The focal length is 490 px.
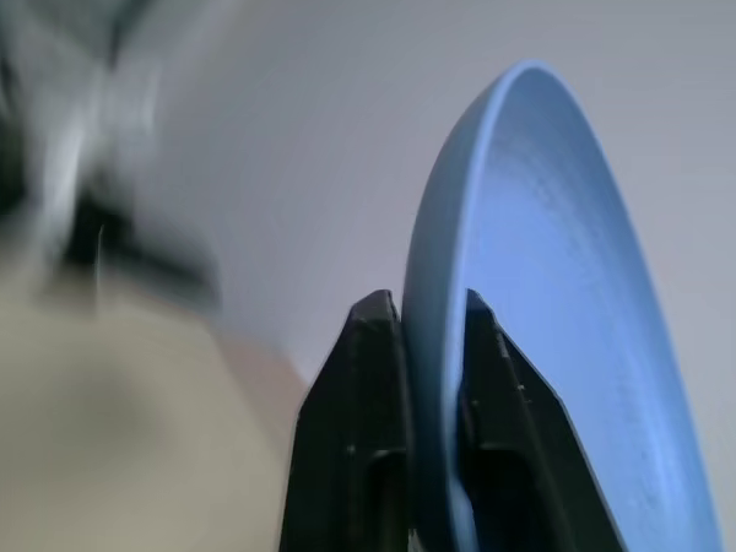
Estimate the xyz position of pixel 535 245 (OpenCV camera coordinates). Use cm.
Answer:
(5.6, -1.0, 16.4)

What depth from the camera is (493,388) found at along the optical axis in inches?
2.55

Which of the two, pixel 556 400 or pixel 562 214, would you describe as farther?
pixel 562 214

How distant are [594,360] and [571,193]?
6.7 centimetres

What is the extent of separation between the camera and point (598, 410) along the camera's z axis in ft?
0.617

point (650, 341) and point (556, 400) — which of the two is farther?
point (650, 341)

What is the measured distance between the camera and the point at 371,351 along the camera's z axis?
0.226 ft

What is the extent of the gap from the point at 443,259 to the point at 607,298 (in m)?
0.159

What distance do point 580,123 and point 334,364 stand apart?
136 millimetres

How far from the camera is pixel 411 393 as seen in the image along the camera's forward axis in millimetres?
71

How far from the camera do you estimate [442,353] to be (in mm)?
68

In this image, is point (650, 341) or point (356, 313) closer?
point (356, 313)

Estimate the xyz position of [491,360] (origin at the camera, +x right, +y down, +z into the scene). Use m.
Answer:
(0.017, 0.012, 0.068)

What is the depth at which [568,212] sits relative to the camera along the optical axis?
0.590ft

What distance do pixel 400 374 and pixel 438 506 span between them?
0.71 inches

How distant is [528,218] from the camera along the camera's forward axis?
6.27 inches

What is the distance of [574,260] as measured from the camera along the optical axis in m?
0.186

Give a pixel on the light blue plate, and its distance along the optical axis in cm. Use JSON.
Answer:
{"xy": [526, 286], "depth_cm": 15.8}
